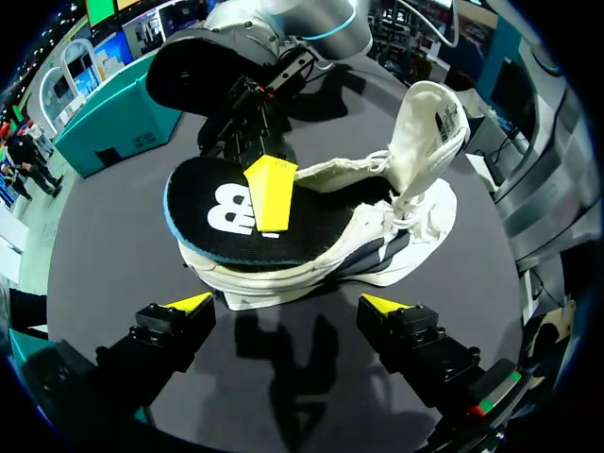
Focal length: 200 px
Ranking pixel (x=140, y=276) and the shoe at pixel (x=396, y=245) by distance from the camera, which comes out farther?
pixel (x=140, y=276)
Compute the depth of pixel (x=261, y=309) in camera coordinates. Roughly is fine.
18 cm
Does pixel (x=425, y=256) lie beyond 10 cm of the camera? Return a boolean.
true
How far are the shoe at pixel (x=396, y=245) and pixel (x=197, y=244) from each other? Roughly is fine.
14 cm
